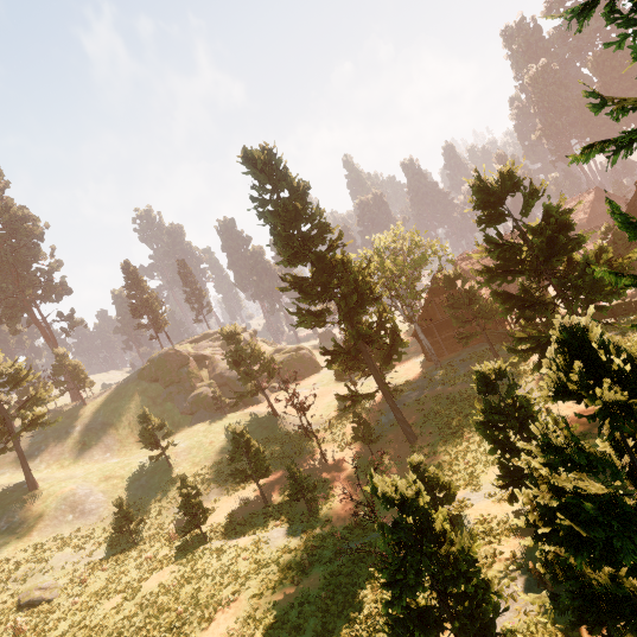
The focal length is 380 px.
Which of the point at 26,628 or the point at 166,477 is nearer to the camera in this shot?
the point at 26,628

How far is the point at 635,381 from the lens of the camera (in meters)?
5.25

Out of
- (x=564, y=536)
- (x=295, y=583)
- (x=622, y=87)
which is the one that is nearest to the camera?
(x=564, y=536)

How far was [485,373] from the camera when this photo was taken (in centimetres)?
1391

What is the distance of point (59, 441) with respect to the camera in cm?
4629

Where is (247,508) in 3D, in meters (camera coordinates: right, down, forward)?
(-5.24, 13.88, 28.51)

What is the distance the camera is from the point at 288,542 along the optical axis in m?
22.1

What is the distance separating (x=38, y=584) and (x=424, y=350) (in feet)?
118

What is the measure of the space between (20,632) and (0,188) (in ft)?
223

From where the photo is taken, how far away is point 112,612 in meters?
19.8

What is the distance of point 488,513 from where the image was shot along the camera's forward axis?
1663 cm

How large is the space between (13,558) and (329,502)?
2325 cm

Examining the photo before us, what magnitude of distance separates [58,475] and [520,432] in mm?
44685

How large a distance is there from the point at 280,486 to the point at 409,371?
18.7 metres

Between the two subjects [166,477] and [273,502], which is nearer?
[273,502]

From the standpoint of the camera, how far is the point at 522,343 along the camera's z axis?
1988cm

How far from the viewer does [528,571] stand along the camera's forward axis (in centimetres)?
1277

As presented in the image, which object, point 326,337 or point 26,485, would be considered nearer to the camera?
point 26,485

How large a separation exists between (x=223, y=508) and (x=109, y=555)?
314 inches

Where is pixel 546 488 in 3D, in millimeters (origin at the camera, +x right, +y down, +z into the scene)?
(3682, 2726, 6298)

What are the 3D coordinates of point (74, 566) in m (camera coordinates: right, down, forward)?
(-16.58, 16.73, 26.37)

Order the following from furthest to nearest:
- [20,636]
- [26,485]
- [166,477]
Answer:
[26,485]
[166,477]
[20,636]

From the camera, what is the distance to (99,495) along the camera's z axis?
34.2 m
